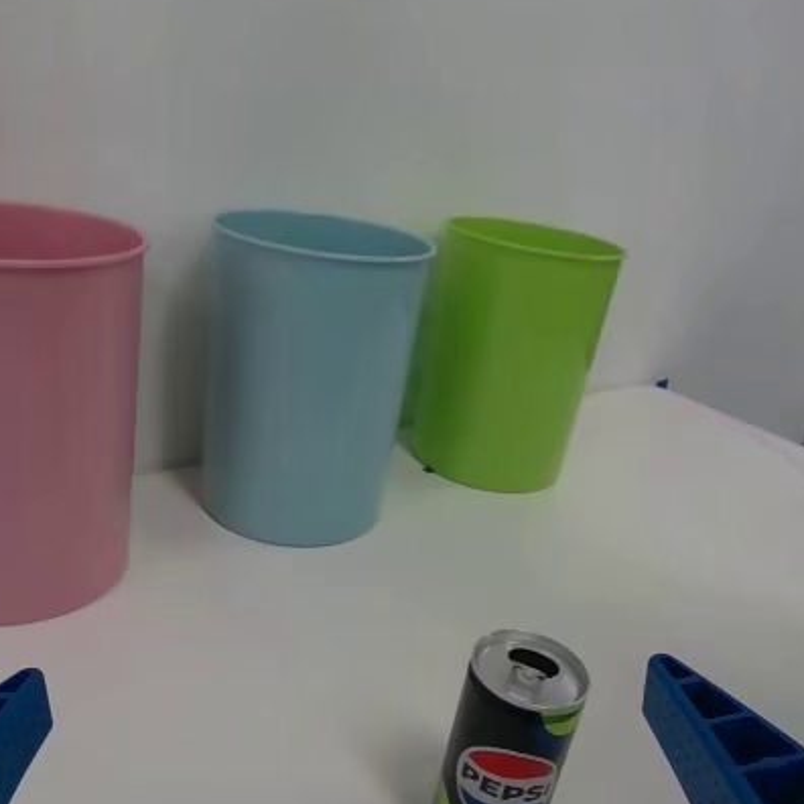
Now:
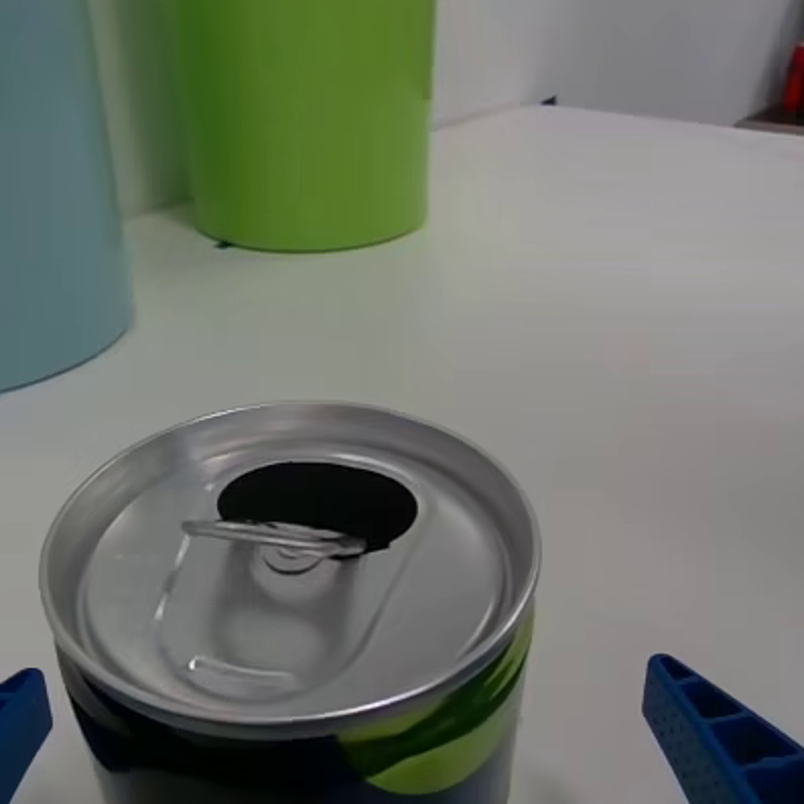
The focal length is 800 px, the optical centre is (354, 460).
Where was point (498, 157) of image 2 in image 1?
[615, 432]
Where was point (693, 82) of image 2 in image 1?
[787, 375]
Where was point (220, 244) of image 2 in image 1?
[426, 469]
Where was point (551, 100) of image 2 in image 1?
[663, 383]
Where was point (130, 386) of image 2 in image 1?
[383, 560]
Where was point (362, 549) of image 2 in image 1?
[545, 676]
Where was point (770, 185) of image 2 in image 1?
[799, 500]
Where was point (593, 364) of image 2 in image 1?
[641, 607]
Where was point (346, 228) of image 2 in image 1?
[508, 479]
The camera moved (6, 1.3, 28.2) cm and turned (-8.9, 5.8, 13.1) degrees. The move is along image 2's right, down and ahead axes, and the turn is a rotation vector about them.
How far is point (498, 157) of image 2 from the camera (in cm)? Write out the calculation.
In image 1: (615, 432)
Lens distortion: small
Without the rotation = (615, 432) rotated by (8.9, -5.8, -13.1) degrees = (506, 260)
Shift in y = 260 - 157 = 103 px
Pixels from centre = 260 - 460 = -200 px
Depth = (focal length * move down - pixels from centre * move ahead) / shift = (800 * 1.3 - (-200) * 28.2) / 103 = (1040 - (-5640)) / 103 = 6680 / 103 = 64.9 cm
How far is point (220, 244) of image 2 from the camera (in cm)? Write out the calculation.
In image 1: (426, 469)
Lens distortion: small
Without the rotation = (426, 469) rotated by (8.9, -5.8, -13.1) degrees = (332, 338)
Shift in x = 332 - 220 = 112 px
Pixels from centre = 332 - 354 = -22 px
Depth = (focal length * move right - pixels from centre * move ahead) / shift = (800 * 6 - (-22) * 28.2) / 112 = (4800 - (-620.4)) / 112 = 5420.4 / 112 = 48.4 cm
